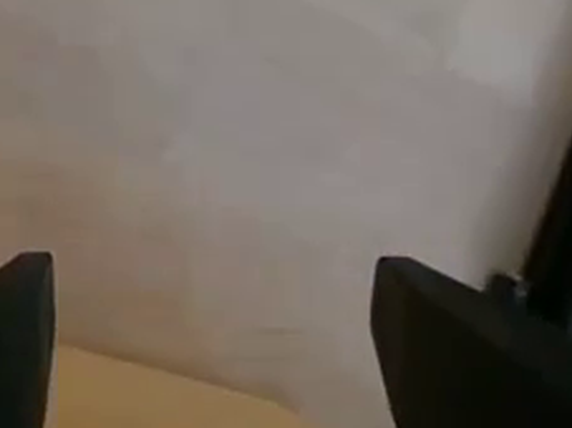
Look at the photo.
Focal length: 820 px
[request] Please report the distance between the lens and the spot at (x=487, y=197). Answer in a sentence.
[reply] The depth is 253 mm.
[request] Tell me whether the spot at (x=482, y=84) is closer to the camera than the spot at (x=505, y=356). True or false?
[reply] False.
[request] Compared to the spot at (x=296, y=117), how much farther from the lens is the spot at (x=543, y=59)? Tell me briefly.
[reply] Around 47 mm, I think.
